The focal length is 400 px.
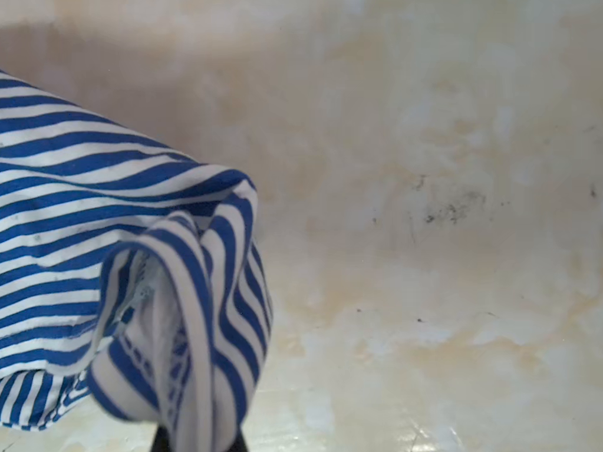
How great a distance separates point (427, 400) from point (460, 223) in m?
0.070

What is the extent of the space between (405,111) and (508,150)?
0.147ft

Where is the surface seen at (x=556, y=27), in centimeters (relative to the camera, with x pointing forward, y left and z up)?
(20.1, -10.9, 8.4)

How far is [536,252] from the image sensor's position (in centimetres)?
19.8

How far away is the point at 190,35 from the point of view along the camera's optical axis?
0.593 feet

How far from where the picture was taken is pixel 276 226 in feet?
0.607

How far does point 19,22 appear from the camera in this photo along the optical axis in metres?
0.169

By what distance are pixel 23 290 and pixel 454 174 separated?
0.193 meters

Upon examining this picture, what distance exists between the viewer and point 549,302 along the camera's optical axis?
0.651 ft

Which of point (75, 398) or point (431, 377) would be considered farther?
point (431, 377)

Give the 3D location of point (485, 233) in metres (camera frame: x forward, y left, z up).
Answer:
(0.196, -0.074, -0.001)

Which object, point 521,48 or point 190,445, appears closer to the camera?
point 190,445

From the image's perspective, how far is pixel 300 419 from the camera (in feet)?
0.609

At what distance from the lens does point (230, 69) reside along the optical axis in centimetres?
18.3

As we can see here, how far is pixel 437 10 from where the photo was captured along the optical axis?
195 mm

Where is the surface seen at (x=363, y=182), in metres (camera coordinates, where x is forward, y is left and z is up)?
(0.190, -0.026, 0.020)

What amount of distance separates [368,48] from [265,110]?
55mm

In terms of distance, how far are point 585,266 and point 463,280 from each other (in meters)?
0.047

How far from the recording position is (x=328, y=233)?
0.617 feet

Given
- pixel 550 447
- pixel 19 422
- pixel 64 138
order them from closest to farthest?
pixel 64 138, pixel 19 422, pixel 550 447

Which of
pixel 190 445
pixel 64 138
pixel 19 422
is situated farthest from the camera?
pixel 19 422

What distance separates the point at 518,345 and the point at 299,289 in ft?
0.292
